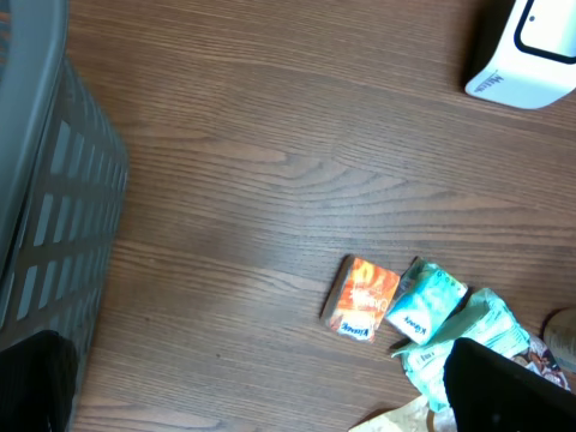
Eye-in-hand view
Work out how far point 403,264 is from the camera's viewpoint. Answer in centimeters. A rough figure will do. 42 centimeters
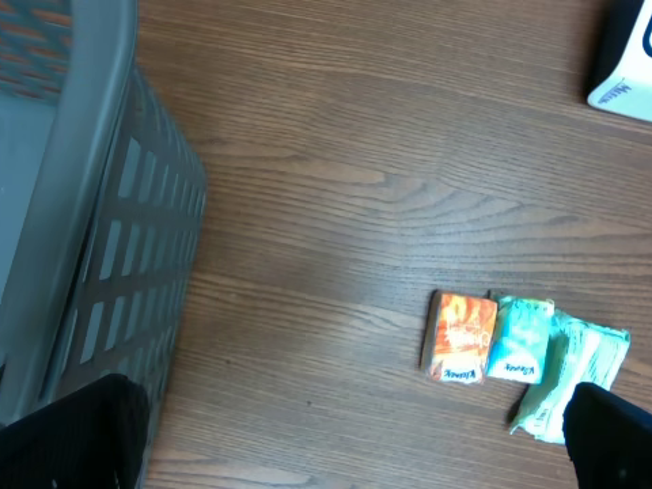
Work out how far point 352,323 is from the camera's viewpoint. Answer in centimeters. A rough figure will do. 40 centimeters
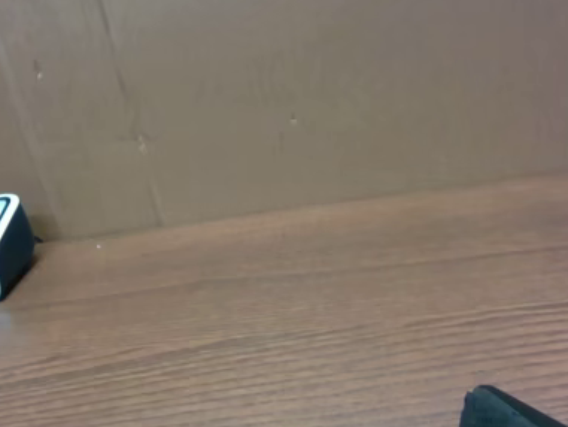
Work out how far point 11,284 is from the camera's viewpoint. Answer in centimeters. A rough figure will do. 54 centimeters
